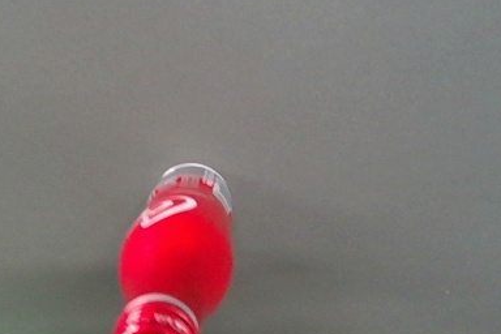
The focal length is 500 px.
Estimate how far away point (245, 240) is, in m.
0.34
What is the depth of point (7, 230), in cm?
34.8
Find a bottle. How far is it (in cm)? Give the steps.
Location: (175, 260)
Edges: (120, 276), (227, 288)
Apparent size = sqrt((227 - 120)**2 + (288 - 276)**2) = 108 px
True size ~ 4.9 cm
Distance from the camera = focal length * true size / apparent size = 500 * 4.9 / 108 = 22.7 cm
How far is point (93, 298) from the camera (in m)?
0.36
